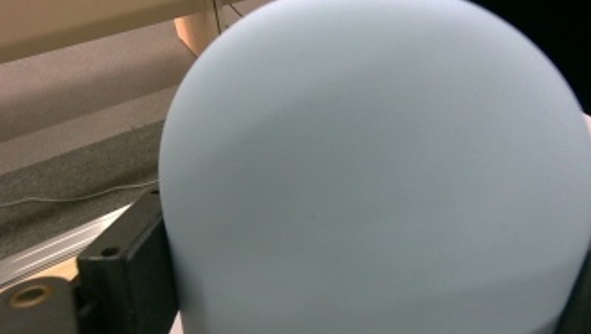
Point (529, 272) and point (132, 148): how much farther off is the second one, in metres? Roughly is fine. Digits only.
1.32
